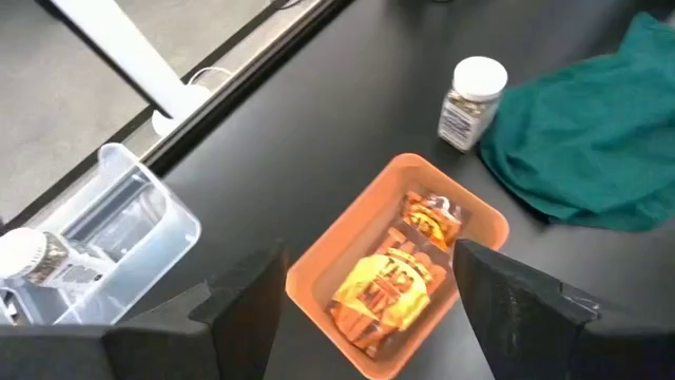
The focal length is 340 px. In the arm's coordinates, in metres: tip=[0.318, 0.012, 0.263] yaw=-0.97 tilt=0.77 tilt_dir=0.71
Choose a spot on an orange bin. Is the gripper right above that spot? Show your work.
Orange bin: at (317, 274)
Going straight down, the gripper lands at: (379, 314)
Gap right in the image ≈ -0.062 m
Gap up in the image ≈ 0.042 m
Image right, in the arm's axes = (cos(yaw), sin(yaw)) = (cos(-0.97), sin(-0.97)) = (0.565, -0.825)
Image up, in the arm's axes = (-sin(yaw), cos(yaw)) = (0.825, 0.565)
Move = gap right * image right + gap up * image up = -0.062 * (0.565, -0.825) + 0.042 * (0.825, 0.565) = (0.000, 0.075) m
New position = tip + move = (0.318, 0.012) + (0.000, 0.075) = (0.318, 0.087) m
Length of the move = sqrt(0.000^2 + 0.075^2) = 0.075 m
Lined up (within 0.02 m)? 0.075 >= 0.02, so no
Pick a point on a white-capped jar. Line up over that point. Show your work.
White-capped jar: at (481, 77)
Going straight down, the gripper lands at: (379, 314)
Gap right in the image ≈ 0.108 m
Gap up in the image ≈ 0.205 m
Image right, in the arm's axes = (cos(yaw), sin(yaw)) = (cos(-0.97), sin(-0.97)) = (0.565, -0.825)
Image up, in the arm's axes = (-sin(yaw), cos(yaw)) = (0.825, 0.565)
Move = gap right * image right + gap up * image up = 0.108 * (0.565, -0.825) + 0.205 * (0.825, 0.565) = (0.230, 0.027) m
New position = tip + move = (0.318, 0.012) + (0.230, 0.027) = (0.548, 0.039) m
Length of the move = sqrt(0.230^2 + 0.027^2) = 0.232 m
Lined up already (within 0.02 m)? 0.232 >= 0.02, so no
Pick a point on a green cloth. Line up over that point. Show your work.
Green cloth: at (577, 143)
Going straight down, the gripper lands at: (379, 314)
Gap right in the image ≈ 0.217 m
Gap up in the image ≈ 0.166 m
Image right, in the arm's axes = (cos(yaw), sin(yaw)) = (cos(-0.97), sin(-0.97)) = (0.565, -0.825)
Image up, in the arm's axes = (-sin(yaw), cos(yaw)) = (0.825, 0.565)
Move = gap right * image right + gap up * image up = 0.217 * (0.565, -0.825) + 0.166 * (0.825, 0.565) = (0.260, -0.085) m
New position = tip + move = (0.318, 0.012) + (0.260, -0.085) = (0.578, -0.073) m
Length of the move = sqrt(0.260^2 + (-0.085)^2) = 0.274 m
Lined up already (within 0.02 m)? 0.274 >= 0.02, so no
